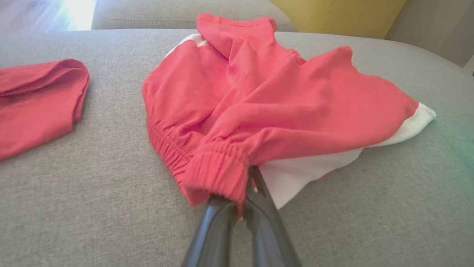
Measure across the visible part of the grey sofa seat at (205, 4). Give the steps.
Real span ≈ 51.5 cm
Edge pixels: (96, 3), (274, 5)
Apparent span = √((274 − 96)² + (5 − 3)²) = 178 px
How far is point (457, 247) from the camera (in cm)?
16.7
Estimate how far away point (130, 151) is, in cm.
16.2
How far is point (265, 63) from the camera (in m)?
0.244
